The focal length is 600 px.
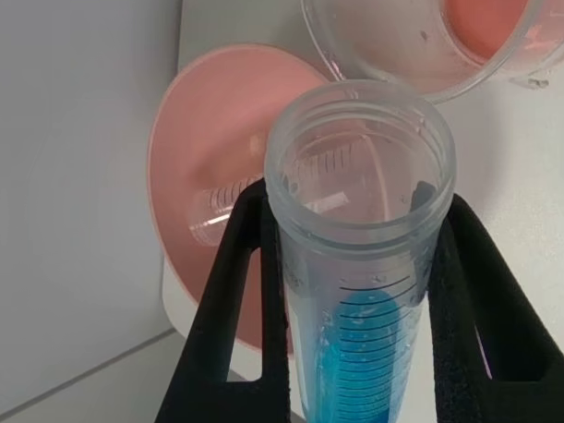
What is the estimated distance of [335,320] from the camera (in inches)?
4.69

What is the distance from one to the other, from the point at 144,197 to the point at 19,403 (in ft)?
0.522

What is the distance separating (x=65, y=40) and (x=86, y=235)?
0.414ft

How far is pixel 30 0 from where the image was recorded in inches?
12.07

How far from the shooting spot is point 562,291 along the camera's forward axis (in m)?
0.277

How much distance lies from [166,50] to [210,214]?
0.119 metres

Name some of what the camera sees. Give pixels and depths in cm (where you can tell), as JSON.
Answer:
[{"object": "bowl", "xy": [228, 201]}, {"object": "tube", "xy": [356, 308], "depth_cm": 11.5}]

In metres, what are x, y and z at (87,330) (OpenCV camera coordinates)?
(-0.137, 0.084, 0.422)

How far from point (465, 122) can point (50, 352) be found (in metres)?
0.303

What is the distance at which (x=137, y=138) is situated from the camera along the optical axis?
39.4 cm

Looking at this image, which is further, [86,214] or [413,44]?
[86,214]

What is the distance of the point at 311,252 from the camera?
0.353 feet

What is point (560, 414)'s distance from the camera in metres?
0.071

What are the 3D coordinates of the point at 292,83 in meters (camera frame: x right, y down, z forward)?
(0.005, -0.061, 0.286)

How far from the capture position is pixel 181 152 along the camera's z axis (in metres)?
0.327

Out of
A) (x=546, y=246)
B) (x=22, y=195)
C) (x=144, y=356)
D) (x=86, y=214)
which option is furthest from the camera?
(x=144, y=356)

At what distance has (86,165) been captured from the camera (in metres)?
0.371

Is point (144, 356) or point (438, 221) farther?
point (144, 356)
